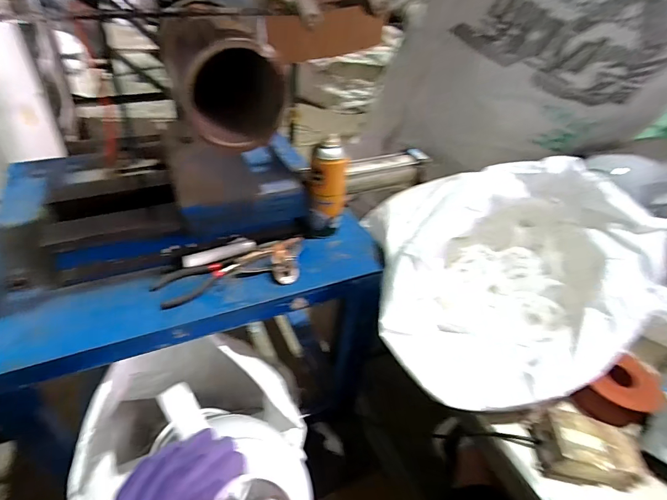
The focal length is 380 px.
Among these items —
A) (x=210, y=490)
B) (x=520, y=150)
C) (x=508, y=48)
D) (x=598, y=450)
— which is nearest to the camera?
(x=210, y=490)

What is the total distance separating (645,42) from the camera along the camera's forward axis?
67.0 cm

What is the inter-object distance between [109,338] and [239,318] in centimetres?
18.3

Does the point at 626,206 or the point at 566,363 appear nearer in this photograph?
the point at 566,363

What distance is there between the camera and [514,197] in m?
0.645

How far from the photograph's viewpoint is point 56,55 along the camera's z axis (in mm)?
1866

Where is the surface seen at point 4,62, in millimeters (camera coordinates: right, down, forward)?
(-1111, -635, 1162)

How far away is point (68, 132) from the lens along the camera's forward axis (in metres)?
1.870

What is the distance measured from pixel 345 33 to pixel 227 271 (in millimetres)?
435

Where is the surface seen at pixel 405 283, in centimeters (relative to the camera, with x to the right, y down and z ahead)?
(10.1, 5.0, 57.1)

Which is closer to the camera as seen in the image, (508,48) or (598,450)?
(598,450)

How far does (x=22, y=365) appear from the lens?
17.65 inches

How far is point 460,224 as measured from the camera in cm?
63.3

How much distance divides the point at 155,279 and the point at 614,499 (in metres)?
0.657

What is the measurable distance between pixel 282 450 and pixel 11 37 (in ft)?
5.333

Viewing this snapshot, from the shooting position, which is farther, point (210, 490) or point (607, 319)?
point (607, 319)

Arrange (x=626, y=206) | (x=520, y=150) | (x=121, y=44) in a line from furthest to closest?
(x=121, y=44) → (x=520, y=150) → (x=626, y=206)

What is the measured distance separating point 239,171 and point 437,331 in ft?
1.356

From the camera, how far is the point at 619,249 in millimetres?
578

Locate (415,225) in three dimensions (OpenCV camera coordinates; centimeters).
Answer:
(12.7, -3.9, 62.2)

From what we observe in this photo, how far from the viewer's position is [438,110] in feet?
2.978

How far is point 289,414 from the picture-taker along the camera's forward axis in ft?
1.959

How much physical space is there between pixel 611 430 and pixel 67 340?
704 mm
